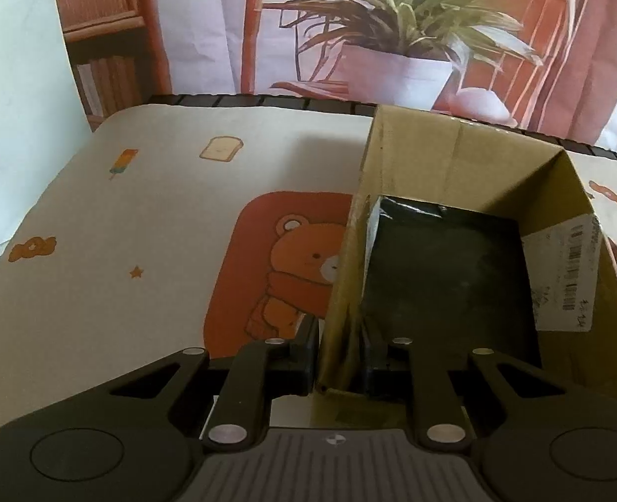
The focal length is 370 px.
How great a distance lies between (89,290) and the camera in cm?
26.8

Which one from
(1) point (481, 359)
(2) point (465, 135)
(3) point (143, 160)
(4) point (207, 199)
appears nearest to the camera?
(1) point (481, 359)

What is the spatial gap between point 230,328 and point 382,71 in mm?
367

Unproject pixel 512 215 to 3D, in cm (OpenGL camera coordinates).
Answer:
(17.0, 2.9, -27.8)

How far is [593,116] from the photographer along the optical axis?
398mm

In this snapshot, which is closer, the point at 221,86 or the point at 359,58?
the point at 359,58

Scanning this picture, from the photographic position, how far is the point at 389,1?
14.09 inches

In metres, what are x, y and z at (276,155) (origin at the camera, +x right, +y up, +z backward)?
(-0.034, 0.098, -0.377)

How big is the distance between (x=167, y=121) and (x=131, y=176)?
0.110 metres

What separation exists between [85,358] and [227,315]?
11.6 cm

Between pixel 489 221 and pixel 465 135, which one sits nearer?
pixel 465 135

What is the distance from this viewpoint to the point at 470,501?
41 millimetres

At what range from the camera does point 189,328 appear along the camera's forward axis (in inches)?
9.85

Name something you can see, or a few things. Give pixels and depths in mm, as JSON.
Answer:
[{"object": "open cardboard box", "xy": [467, 159], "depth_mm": 254}]

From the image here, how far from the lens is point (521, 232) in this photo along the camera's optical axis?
0.270 meters

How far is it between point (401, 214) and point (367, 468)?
254 millimetres

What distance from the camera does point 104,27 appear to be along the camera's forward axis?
0.414 m

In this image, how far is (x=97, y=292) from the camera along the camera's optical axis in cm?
26.7
